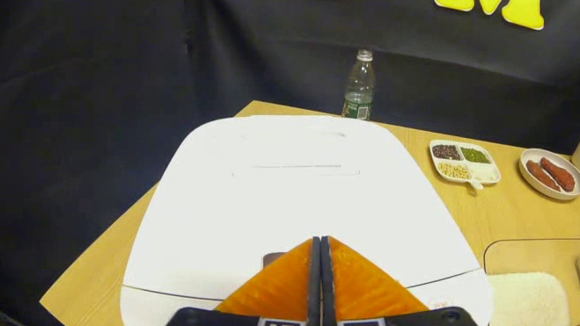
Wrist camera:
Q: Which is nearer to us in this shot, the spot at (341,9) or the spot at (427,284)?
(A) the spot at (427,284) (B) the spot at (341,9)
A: (A) the spot at (427,284)
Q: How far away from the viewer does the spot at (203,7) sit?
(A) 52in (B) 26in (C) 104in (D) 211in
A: (B) 26in
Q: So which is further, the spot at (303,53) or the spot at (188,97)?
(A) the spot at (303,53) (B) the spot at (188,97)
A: (B) the spot at (188,97)
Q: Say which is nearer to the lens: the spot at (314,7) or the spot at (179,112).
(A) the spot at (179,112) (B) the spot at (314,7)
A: (B) the spot at (314,7)
